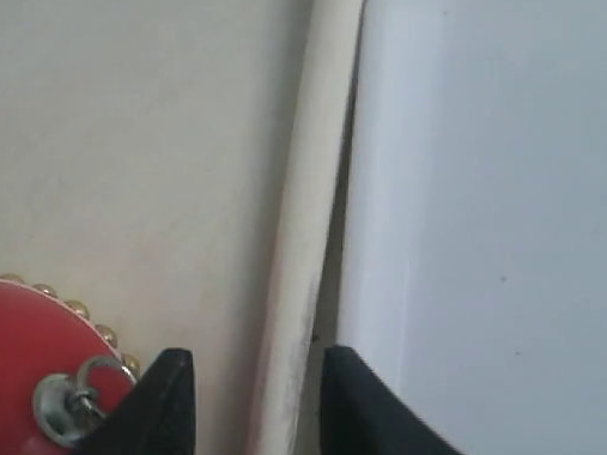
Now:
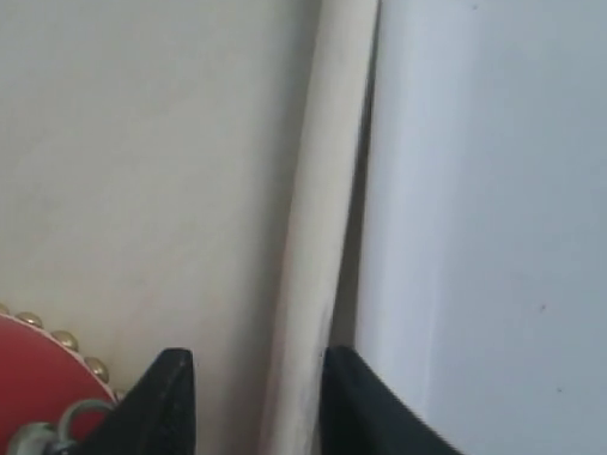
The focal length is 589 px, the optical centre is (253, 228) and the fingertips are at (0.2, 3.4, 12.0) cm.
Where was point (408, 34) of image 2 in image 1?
[388, 36]
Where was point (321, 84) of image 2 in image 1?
[311, 81]
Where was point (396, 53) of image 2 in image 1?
[377, 54]
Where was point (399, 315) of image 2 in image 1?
[376, 299]
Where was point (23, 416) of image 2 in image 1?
[44, 370]
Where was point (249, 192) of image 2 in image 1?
[245, 178]
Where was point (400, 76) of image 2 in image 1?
[380, 75]
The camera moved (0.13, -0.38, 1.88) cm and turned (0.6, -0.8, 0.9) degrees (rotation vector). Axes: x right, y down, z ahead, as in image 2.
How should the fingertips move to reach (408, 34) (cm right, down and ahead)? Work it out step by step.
Same point in image 1: (388, 36)
Lens distortion: small
Without the rotation = (388, 36) rotated by (-0.6, 0.8, -0.9) degrees = (393, 40)
Disparity in x = 393 − 408 = -15 px
Pixels from centre = 393 − 253 = 140 px
Depth = (focal length × move right − pixels from centre × move ahead) ÷ disparity = (589 × 0.13 − 140 × 1.88) ÷ (-15) = (76.57 − 263.2) ÷ (-15) = -186.63 ÷ (-15) = 12.4 cm
Right of the camera = (x − centre x) × depth ÷ focal length = (408 − 253) × 12.4 ÷ 589 = 3.3 cm
Down from the camera = (y − centre y) × depth ÷ focal length = (34 − 228) × 12.4 ÷ 589 = -4.1 cm
Offset = (right, down, depth) − fingertips = (3.3, -4.1, 12.4) − (0.2, 3.4, 12.0) = (3.1, -7.5, 0.4) cm
If I closed now, would that point be between the fingertips? no
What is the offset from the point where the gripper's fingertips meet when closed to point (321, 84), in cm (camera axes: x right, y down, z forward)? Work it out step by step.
Same point in image 1: (311, 81)
Lens distortion: small
Without the rotation = (311, 81) rotated by (-0.6, 0.8, -0.9) degrees = (317, 86)
Disparity in x = 317 − 321 = -4 px, too small to triangulate
Depth by eye ≈ 13.6 cm
Right of the camera = (x − centre x) × depth ÷ focal length = (321 − 253) × 13.6 ÷ 589 = 1.6 cm
Down from the camera = (y − centre y) × depth ÷ focal length = (84 − 228) × 13.6 ÷ 589 = -3.3 cm
Offset = (right, down, depth) − fingertips = (1.6, -3.3, 13.6) − (0.2, 3.4, 12.0) = (1.4, -6.7, 1.6) cm
If I closed now, would that point be between the fingertips? no
